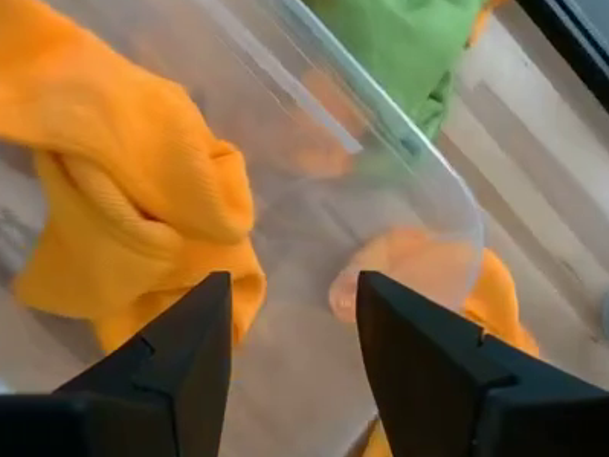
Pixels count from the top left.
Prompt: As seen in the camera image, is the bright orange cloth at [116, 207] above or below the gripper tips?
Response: Above

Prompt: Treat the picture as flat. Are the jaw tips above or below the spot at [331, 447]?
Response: Above

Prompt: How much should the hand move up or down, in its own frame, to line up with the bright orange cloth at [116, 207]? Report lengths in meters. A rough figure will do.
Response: down 0.02

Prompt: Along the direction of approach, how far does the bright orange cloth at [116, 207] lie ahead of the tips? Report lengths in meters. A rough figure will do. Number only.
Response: 0.11

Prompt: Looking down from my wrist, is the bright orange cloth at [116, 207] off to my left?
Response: Yes

